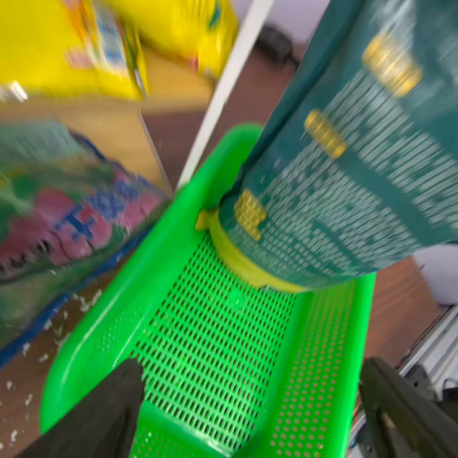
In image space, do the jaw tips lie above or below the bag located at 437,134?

below

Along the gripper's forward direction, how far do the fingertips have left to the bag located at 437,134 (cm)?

8.6

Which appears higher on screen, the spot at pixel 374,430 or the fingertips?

the fingertips

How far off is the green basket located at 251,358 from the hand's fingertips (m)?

0.267

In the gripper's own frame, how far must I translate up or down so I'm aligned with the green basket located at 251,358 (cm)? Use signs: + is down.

20.9

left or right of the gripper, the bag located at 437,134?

right

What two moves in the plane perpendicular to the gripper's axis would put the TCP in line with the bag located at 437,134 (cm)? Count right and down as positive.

10.5, -6.6

